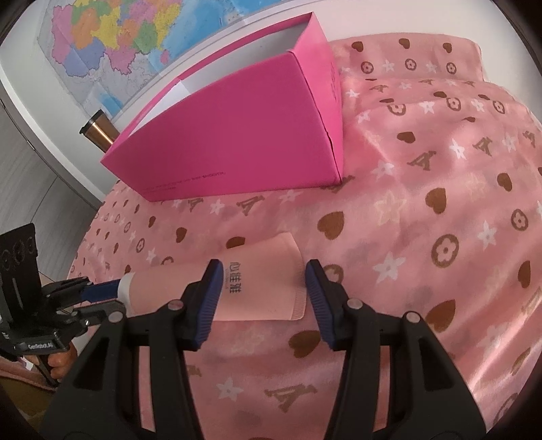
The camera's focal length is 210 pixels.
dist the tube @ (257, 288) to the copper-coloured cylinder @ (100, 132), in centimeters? 54.5 centimeters
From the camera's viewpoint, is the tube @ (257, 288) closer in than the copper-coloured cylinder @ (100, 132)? yes
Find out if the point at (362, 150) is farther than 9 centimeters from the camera yes
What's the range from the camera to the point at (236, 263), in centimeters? 13.2 centimeters
